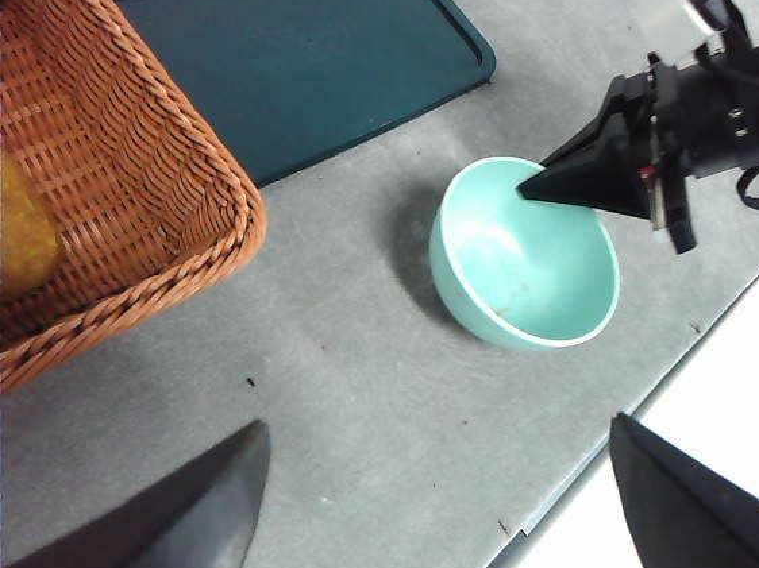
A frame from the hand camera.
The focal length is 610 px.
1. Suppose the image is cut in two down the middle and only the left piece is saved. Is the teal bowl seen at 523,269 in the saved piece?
no
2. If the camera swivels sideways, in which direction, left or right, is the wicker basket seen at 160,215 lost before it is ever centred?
right
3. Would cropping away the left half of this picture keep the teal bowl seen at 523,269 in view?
yes
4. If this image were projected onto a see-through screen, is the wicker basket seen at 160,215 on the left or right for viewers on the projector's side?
left
